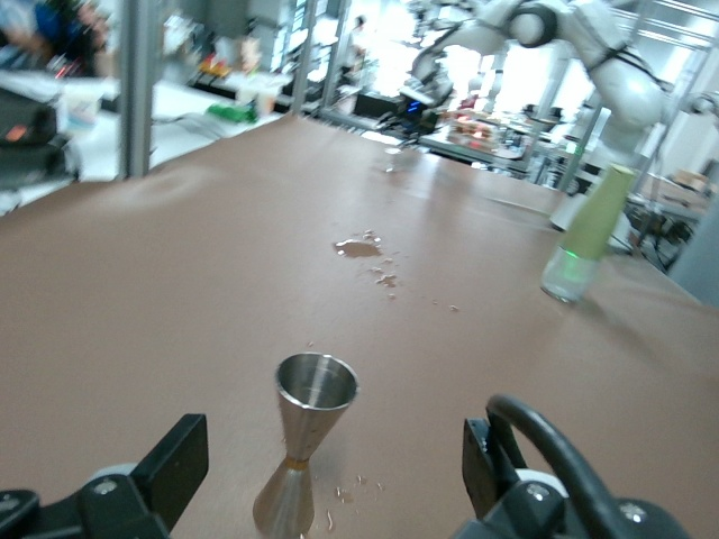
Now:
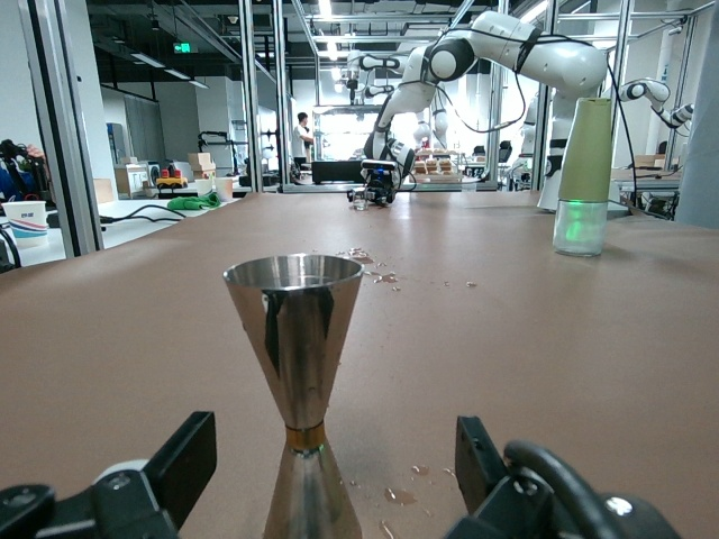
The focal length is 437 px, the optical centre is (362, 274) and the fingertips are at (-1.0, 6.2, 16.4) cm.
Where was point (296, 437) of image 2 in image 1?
[292, 462]
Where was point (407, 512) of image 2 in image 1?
[344, 508]
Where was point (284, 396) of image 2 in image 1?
[292, 445]
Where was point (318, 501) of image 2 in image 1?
[294, 500]
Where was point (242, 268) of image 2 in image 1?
[286, 363]
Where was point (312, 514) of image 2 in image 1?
[288, 505]
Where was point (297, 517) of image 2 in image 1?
[279, 504]
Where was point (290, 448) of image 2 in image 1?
[286, 466]
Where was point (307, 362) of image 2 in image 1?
[310, 435]
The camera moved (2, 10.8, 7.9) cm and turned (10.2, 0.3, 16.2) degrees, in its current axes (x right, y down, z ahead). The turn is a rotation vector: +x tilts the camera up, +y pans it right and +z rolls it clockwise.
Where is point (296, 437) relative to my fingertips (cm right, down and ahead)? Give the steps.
In image 1: (292, 462)
Lens distortion: small
Corrected for the turn = (292, 462) rotated by (-10.2, -0.3, -16.2) degrees = (355, 577)
Disparity in y = 577 - 437 = 140 px
Pixels from centre = 577 - 274 = 303 px
Depth = (focal length · move down - pixels from centre · move ahead) / disparity = (437 · 10.8 - 303 · 7.9) / 140 = (4719.6 - 2393.7) / 140 = 2325.9 / 140 = 16.6 cm
Right of the camera = (x - centre x) · depth / focal length = (296 - 362) · 16.6 / 437 = -2.5 cm
Down from the camera = (y - centre y) · depth / focal length = (437 - 274) · 16.6 / 437 = 6.2 cm
From the fingertips = (right, down, depth) - fingertips = (-2.5, 6.2, 16.6) - (-1.0, 6.2, 16.4) = (-1.5, 0.0, 0.2) cm
Would the fingertips close on that exact spot? yes
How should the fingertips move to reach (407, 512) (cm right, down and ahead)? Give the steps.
In image 1: (344, 508)
Lens distortion: small
Corrected for the turn = (344, 508) rotated by (-10.2, -0.3, -16.2) degrees = (425, 614)
Disparity in y = 614 - 512 = 102 px
Pixels from centre = 614 - 274 = 340 px
Depth = (focal length · move down - pixels from centre · move ahead) / disparity = (437 · 10.8 - 340 · 7.9) / 102 = (4719.6 - 2686) / 102 = 2033.6 / 102 = 19.9 cm
Right of the camera ≈ 2.0 cm
Down from the camera ≈ 11.0 cm
From the fingertips = (right, down, depth) - fingertips = (2.0, 11.0, 19.9) - (-1.0, 6.2, 16.4) = (3.0, 4.8, 3.5) cm
Would the fingertips close on that exact spot? no
